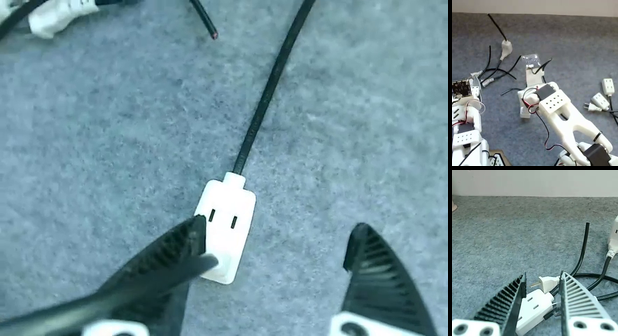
How far from the camera would you say the spot at pixel 245,55 is?

17.5 cm.

From where this photo was taken, how far away is the spot at pixel 196,72?

17.8 cm.

Based on this photo, what's the distance between the spot at pixel 196,72 and the spot at pixel 426,49?

12.2 cm.

I need to know which is nearer the camera, the spot at pixel 426,49 or the spot at pixel 83,228.

The spot at pixel 426,49.

From the camera, how far is the spot at pixel 349,77?

16.9 cm.

What's the camera's distance to the spot at pixel 289,142?

17.5 cm.

Where along the depth axis is the spot at pixel 268,139, counting from the camera?

17.6 cm.

